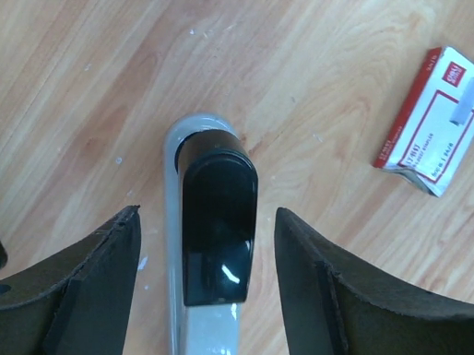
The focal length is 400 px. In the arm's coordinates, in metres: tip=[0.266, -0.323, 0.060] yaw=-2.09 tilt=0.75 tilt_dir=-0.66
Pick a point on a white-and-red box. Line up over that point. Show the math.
White-and-red box: at (454, 89)
Spot straight below the gripper: (206, 216)
Error right in the image ≈ 0.131 m
Error up in the image ≈ 0.052 m
Image right, in the arm's axes = (cos(yaw), sin(yaw)) = (cos(-2.09), sin(-2.09)) = (-0.496, -0.868)
Image up, in the arm's axes = (-sin(yaw), cos(yaw)) = (0.868, -0.496)
Move = error right × image right + error up × image up = 0.131 × (-0.496, -0.868) + 0.052 × (0.868, -0.496) = (-0.020, -0.140) m
New position = tip + move = (0.266, -0.323) + (-0.020, -0.140) = (0.246, -0.463) m
Length of the move = √((-0.020)² + (-0.140)²) = 0.141 m
Lined up before the move (within 0.02 m)? 0.141 ≥ 0.02, so no
